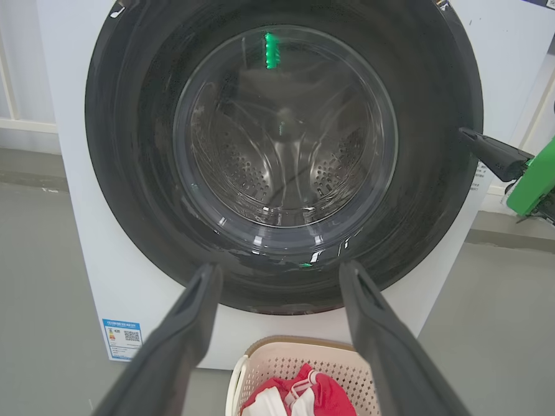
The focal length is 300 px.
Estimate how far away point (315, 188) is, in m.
0.457
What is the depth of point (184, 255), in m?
0.446
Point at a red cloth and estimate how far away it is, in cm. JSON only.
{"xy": [333, 409], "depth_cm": 46.1}
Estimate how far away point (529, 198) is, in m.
0.253
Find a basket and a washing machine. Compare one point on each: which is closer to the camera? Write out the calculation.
Basket: at (278, 355), depth ≈ 57.0 cm
Washing machine: at (261, 115), depth ≈ 40.6 cm
Comparison: 40.6 < 57.0
Closer to the camera: washing machine
